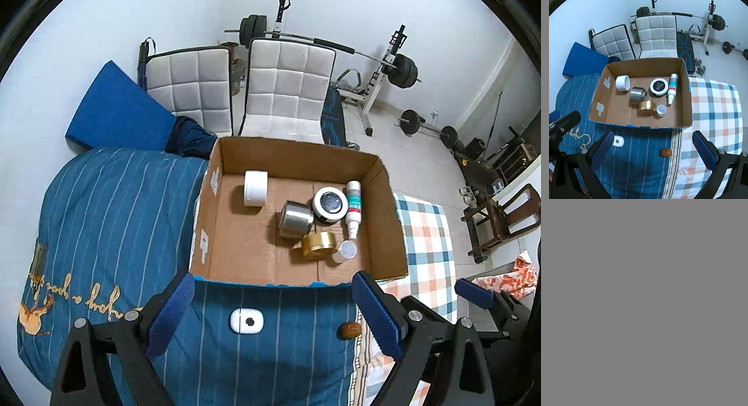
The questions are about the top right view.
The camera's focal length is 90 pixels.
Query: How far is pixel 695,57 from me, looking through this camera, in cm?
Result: About 135.4 cm
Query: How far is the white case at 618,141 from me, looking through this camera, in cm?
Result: About 32.7 cm
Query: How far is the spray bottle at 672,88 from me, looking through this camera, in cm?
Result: About 35.1 cm
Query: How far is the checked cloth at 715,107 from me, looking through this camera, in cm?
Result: About 32.6 cm
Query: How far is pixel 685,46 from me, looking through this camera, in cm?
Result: About 124.4 cm
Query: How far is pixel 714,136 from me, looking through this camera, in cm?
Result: About 28.1 cm
